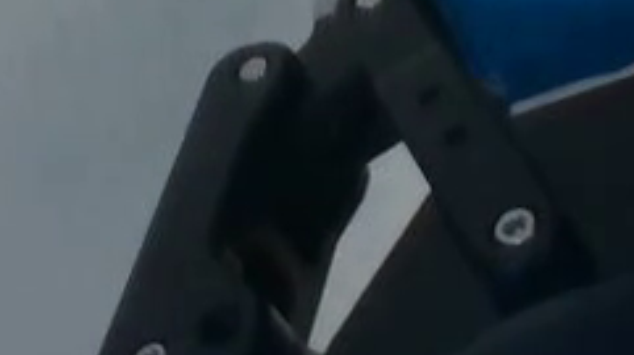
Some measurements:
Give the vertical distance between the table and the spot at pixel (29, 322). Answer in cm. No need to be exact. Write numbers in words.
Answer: zero centimetres
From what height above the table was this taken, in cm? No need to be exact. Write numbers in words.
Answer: thirty-five centimetres
